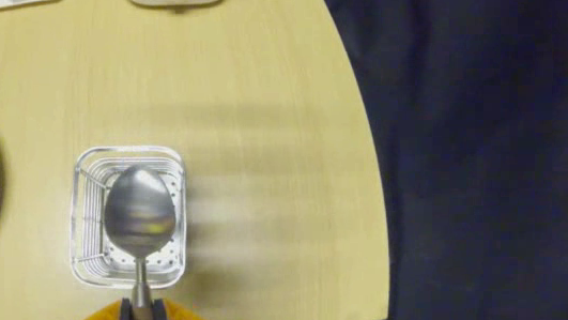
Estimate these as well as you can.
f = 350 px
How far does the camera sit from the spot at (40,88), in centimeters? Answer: Approx. 28.8cm
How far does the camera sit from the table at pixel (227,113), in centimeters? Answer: Approx. 34.3cm
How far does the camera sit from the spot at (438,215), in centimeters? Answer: Approx. 59.5cm
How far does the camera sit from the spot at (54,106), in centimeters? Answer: Approx. 28.9cm
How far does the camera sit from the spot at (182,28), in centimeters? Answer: Approx. 35.7cm
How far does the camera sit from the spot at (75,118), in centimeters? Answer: Approx. 29.4cm
